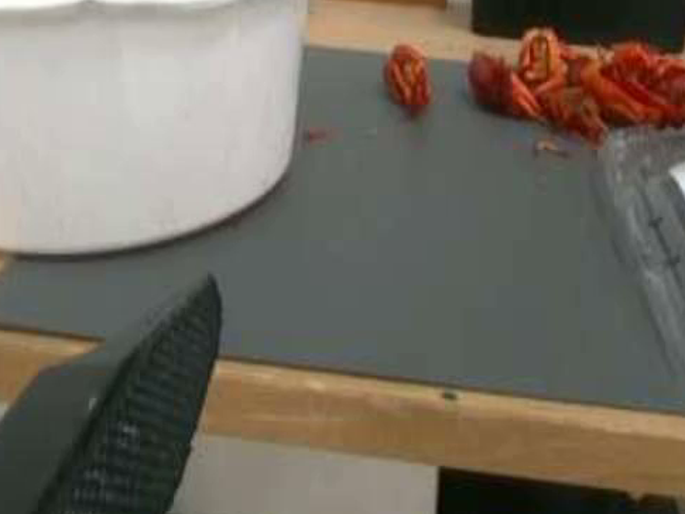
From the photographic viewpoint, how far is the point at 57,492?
0.078 meters

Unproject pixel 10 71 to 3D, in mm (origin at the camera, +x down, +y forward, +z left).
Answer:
(-54, 281, 125)

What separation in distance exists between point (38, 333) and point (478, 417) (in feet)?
0.558

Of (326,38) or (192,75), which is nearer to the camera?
(192,75)

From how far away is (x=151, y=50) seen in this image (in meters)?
0.286

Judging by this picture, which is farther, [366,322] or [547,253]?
[547,253]

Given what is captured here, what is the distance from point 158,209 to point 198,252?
2.3 cm

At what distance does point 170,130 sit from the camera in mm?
307

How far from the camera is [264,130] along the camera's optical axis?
0.348 metres

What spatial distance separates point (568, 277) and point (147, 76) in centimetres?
19.7

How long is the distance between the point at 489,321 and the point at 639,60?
0.306 meters

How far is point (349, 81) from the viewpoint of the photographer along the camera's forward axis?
0.545 m

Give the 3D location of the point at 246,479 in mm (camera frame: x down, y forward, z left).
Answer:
(277, 1199, 154)

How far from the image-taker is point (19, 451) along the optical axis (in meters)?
0.083

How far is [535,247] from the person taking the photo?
33.8 cm

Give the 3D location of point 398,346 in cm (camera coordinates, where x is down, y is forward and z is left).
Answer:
(2.6, 27.5, -2.3)

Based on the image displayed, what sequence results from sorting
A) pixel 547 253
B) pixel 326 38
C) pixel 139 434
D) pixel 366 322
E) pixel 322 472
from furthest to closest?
pixel 322 472 > pixel 326 38 > pixel 547 253 > pixel 366 322 > pixel 139 434

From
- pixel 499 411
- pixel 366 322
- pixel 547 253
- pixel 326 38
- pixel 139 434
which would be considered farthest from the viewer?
pixel 326 38

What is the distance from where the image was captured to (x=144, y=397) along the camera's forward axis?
0.314ft

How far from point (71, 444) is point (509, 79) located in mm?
441

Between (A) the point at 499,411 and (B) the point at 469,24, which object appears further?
(B) the point at 469,24

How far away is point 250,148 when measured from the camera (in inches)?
13.47
